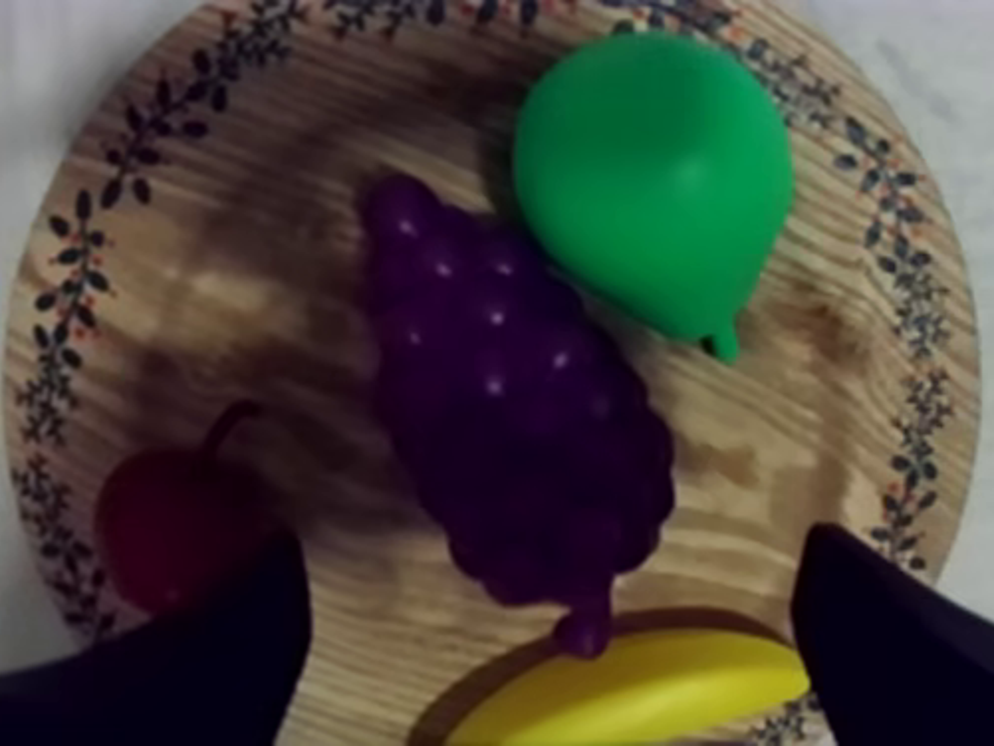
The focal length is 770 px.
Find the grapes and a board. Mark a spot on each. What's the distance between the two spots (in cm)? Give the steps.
Grapes: at (516, 407), depth ≈ 17.8 cm
Board: at (110, 298), depth ≈ 20.6 cm
Gap across the image ≈ 12.8 cm
Depth gap = 20.6 - 17.8 = 2.8 cm
Total distance = √(gap across the image² + depth gap²) = √(12.8² + 2.8²) = 13.1 cm
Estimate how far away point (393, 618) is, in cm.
24.1
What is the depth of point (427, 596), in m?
0.241
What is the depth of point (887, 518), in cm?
24.2
